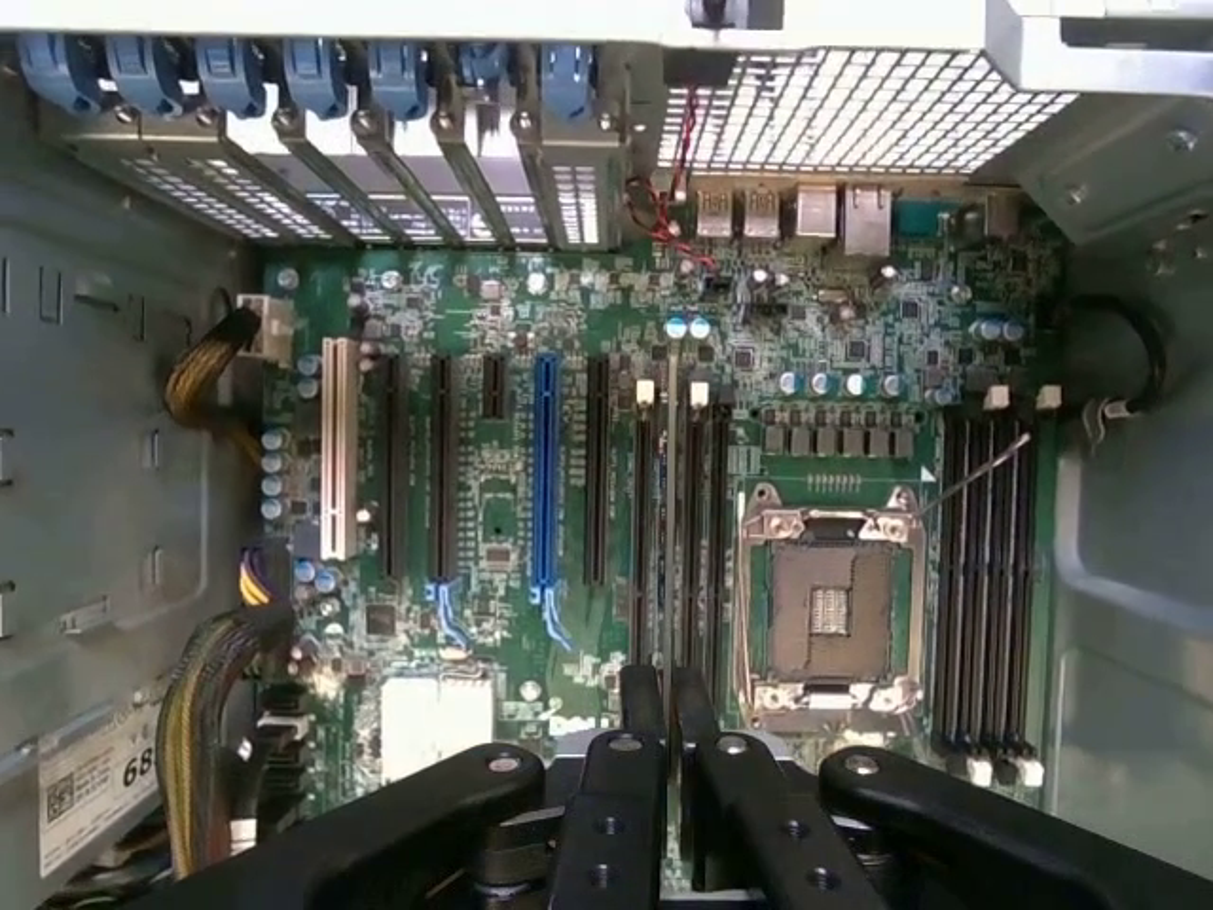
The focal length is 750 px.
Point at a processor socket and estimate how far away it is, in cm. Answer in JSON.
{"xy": [829, 609], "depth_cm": 30.1}
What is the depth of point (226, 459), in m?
0.286
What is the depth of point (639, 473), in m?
0.297
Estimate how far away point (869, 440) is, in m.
0.294
